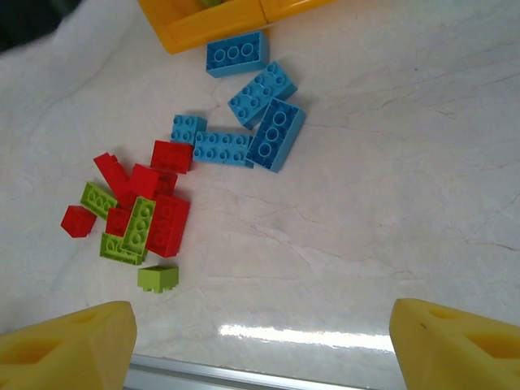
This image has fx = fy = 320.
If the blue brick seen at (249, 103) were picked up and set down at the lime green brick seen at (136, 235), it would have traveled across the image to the left.
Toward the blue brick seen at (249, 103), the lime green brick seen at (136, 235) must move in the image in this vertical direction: up.
